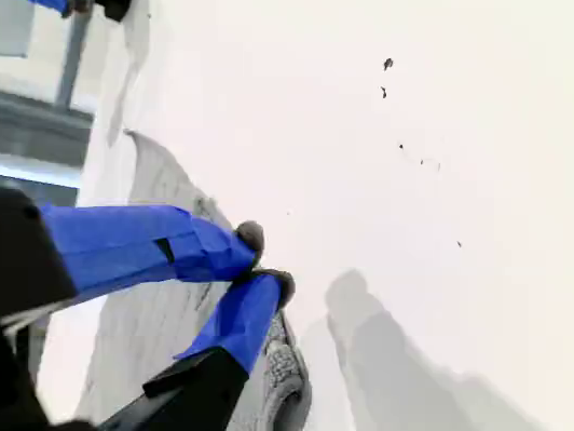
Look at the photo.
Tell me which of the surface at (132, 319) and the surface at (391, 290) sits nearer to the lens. the surface at (391, 290)
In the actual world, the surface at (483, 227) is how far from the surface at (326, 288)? 2.5 inches
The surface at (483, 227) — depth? 4.6 inches
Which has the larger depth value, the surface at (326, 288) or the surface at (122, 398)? the surface at (122, 398)
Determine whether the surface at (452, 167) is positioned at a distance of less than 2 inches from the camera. no
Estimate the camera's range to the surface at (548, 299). 3.9 inches
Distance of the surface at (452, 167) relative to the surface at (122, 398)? 12.6 inches
